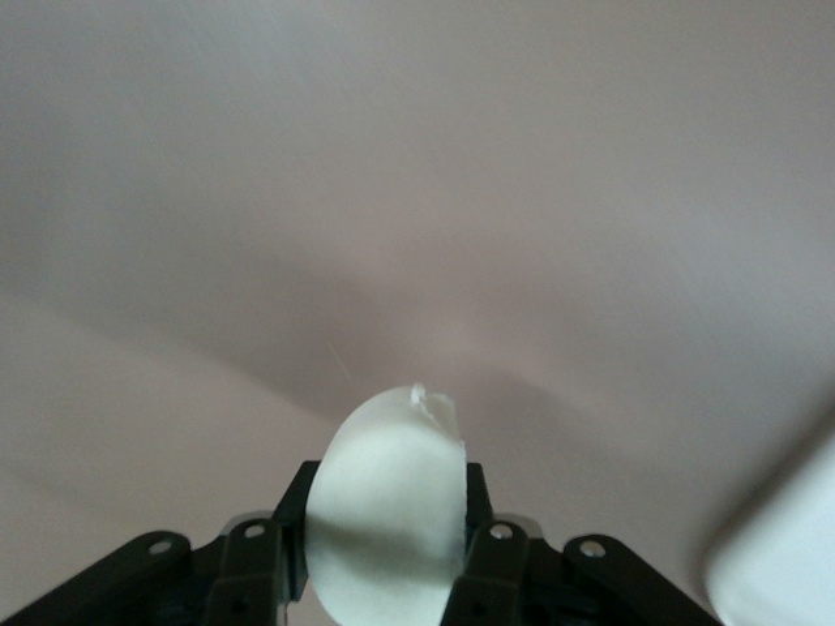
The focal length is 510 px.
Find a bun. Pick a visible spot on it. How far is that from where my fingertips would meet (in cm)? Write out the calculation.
Where the fingertips would meet: pixel (389, 509), depth ≈ 16.4 cm
Bun: pixel (388, 470), depth ≈ 13.1 cm
Forward = object depth - fingertip depth = 13.1 - 16.4 = -3.3 cm
Right of the fingertips ≈ 0.2 cm
Down from the fingertips ≈ -2.3 cm
Distance = √(forward² + right² + down²) = √((-3.3)² + 0.2² + (-2.3)²) = 4.0 cm
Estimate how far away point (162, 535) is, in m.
0.114
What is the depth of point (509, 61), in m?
0.187
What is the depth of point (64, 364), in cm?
23.6
